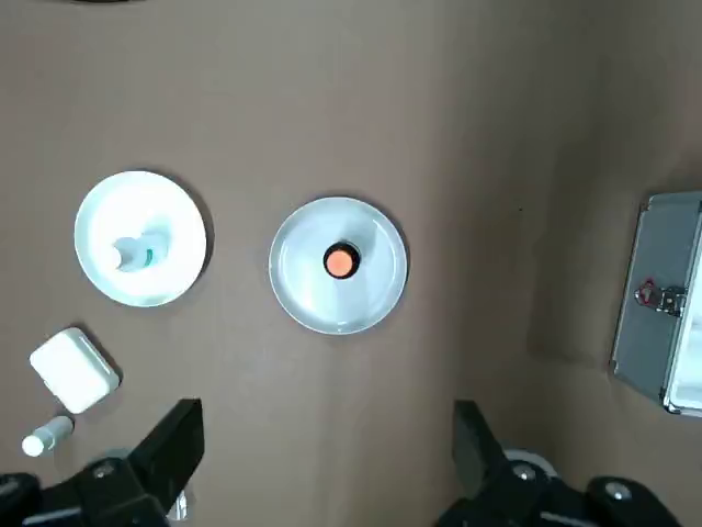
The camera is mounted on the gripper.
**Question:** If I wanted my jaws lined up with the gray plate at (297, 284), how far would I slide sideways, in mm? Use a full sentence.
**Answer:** The left/right gap between the gripper fingers and the gray plate at (297, 284) measures 75 millimeters left.

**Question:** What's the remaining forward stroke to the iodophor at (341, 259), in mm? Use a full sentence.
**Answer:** Along the tool axis, the iodophor at (341, 259) sits beyond the tool tip by 334 millimeters.

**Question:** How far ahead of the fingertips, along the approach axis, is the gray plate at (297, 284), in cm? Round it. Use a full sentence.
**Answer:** Moving straight along its axis, the tool tip reaches the level of the gray plate at (297, 284) after 43 centimeters.

